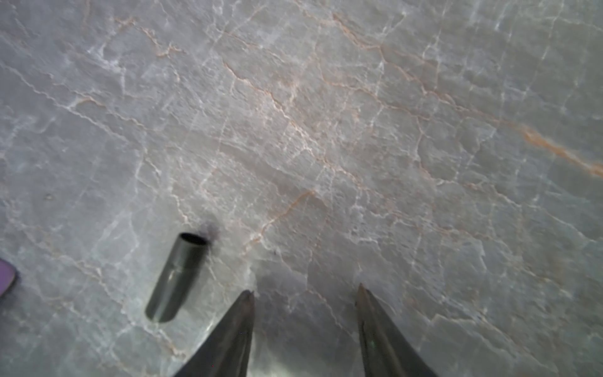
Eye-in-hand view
1. Would the surface at (101,152) be more than 30 centimeters from the camera in this shot? Return a boolean.
False
2. I'd like to know which is nearer the camera: the surface at (61,78) or the surface at (278,319). Reply in plain English.
The surface at (278,319) is nearer the lens.
3. Quick one: depth of the surface at (500,101)? Measure in cm. Reply in plain English.
Roughly 11 centimeters.
